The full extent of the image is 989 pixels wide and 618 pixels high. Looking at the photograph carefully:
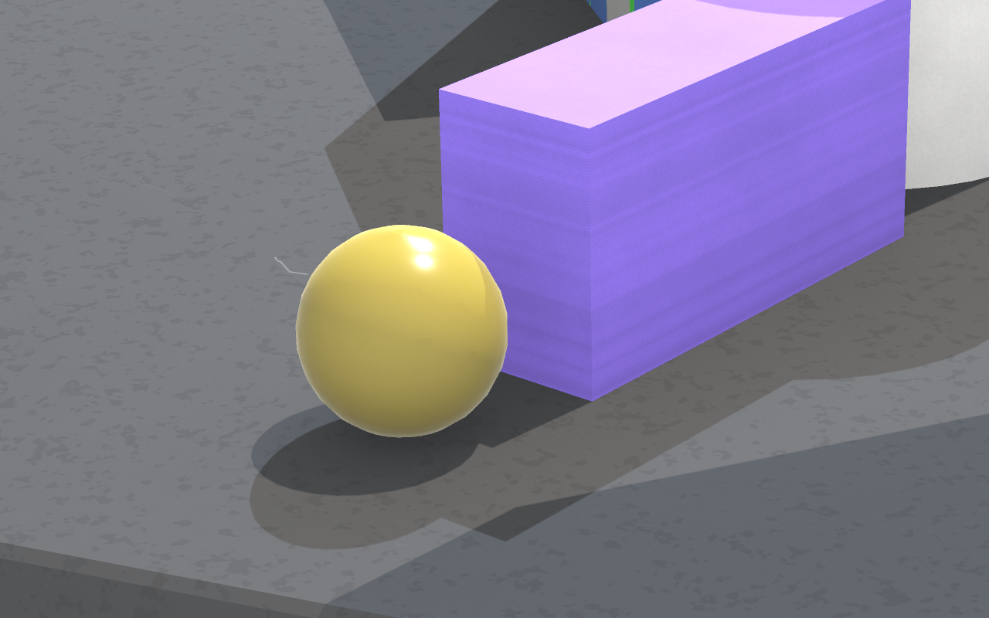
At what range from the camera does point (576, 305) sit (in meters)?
0.601

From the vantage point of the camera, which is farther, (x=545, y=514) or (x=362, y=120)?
(x=362, y=120)

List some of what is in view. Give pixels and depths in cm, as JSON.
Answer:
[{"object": "ball", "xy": [402, 331], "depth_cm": 56.9}]

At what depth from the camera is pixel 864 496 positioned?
566 millimetres

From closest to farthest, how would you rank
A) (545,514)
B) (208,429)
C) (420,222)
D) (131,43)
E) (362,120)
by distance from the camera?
(545,514) → (208,429) → (420,222) → (362,120) → (131,43)

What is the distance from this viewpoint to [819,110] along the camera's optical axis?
0.643m

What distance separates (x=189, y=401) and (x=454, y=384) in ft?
0.206

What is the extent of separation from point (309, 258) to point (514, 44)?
0.493ft

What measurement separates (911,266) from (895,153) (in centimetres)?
2.5

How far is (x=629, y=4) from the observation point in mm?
788

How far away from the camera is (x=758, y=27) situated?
2.091 feet

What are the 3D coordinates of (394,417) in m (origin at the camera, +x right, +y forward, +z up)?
(-0.018, 0.577, -0.020)

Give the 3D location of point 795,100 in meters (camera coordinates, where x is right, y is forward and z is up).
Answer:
(0.061, 0.635, 0.042)

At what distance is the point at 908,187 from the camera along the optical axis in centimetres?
70.7

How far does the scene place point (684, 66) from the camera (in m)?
0.616

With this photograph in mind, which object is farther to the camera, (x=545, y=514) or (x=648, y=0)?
(x=648, y=0)

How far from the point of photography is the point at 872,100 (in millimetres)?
658
